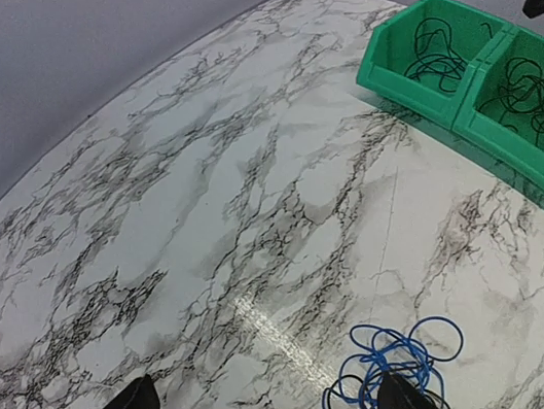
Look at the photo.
So how far is the spot at <147, 74> from the spot at <387, 213>?
[1] 0.839 meters
[2] 0.432 meters
=> 2
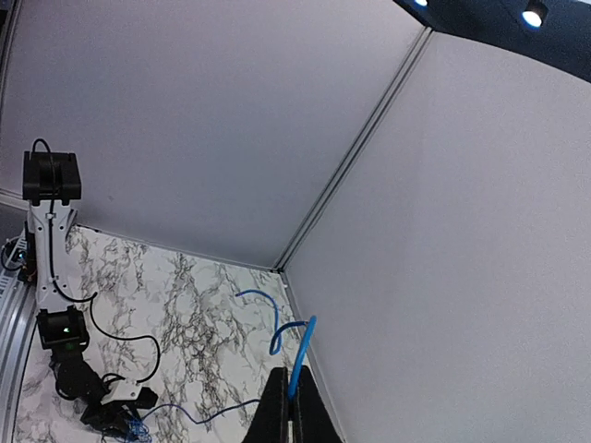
So how far is the spot at <205, 293> from the spot at <448, 350>?
[1] 1.254 meters
[2] 0.639 meters
=> 2
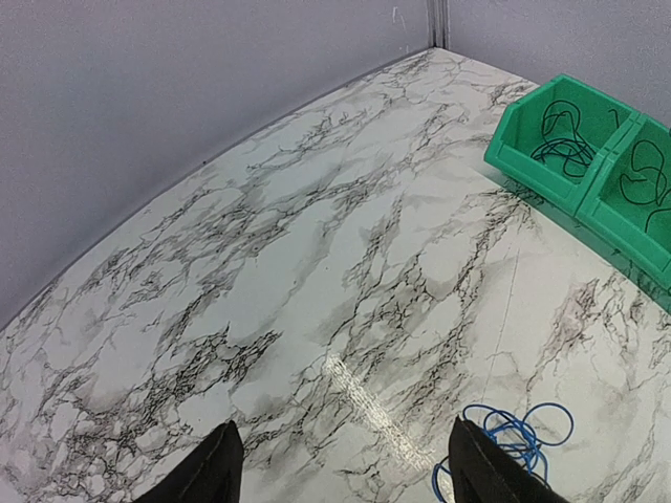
So how far is the spot at <127, 369> from the spot at <316, 242>?
[1] 0.421 meters
[2] 0.249 meters
=> 2
